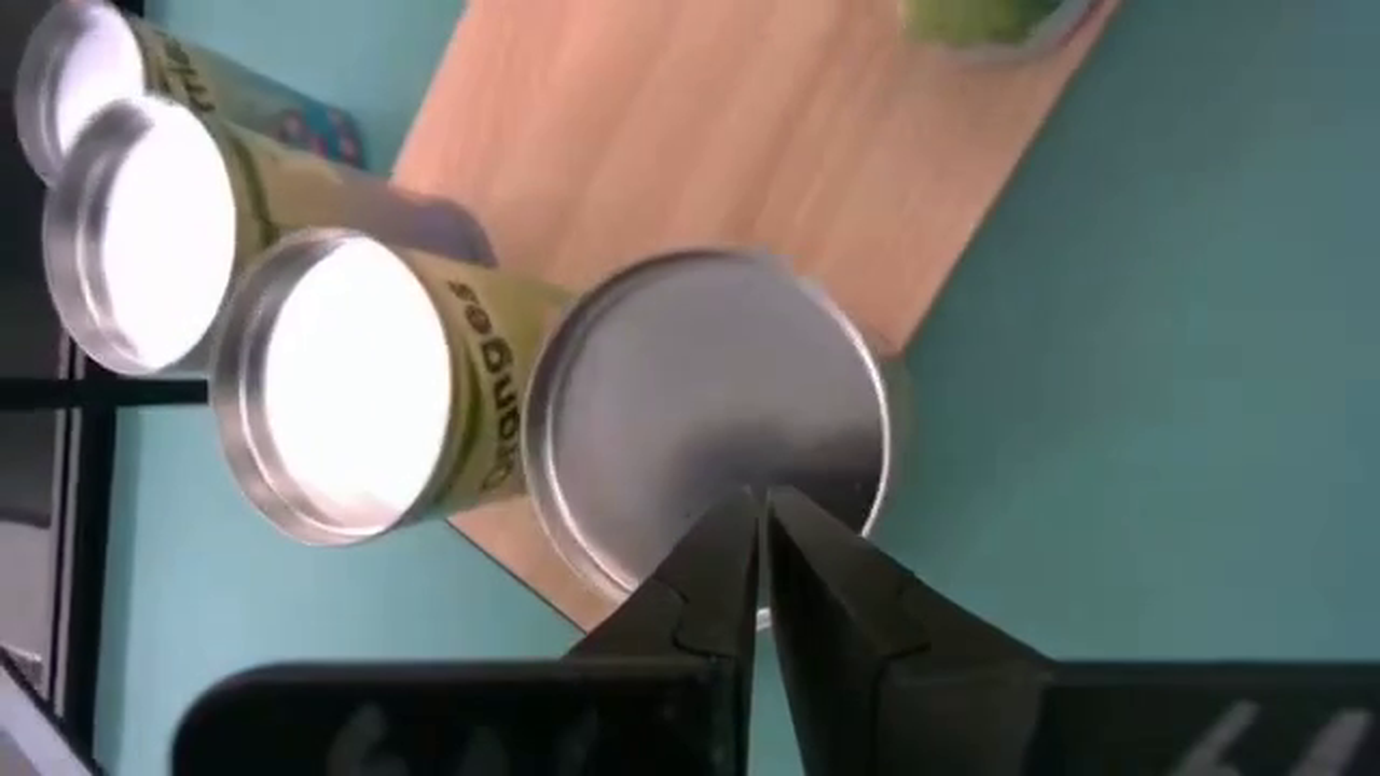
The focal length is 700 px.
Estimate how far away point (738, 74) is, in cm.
21.8
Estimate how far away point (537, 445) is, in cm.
13.3
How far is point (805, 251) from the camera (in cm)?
21.2
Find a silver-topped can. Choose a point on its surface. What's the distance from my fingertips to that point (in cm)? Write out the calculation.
Where the fingertips would meet: at (760, 517), depth ≈ 11.0 cm
Silver-topped can: at (380, 343), depth ≈ 14.4 cm
Ahead = object depth - fingertip depth = 14.4 - 11.0 = 3.4 cm
Right of the fingertips ≈ -7.5 cm
Down from the fingertips ≈ -3.0 cm
Distance = √(ahead² + right² + down²) = √(3.4² + (-7.5)² + (-3.0)²) = 8.8 cm
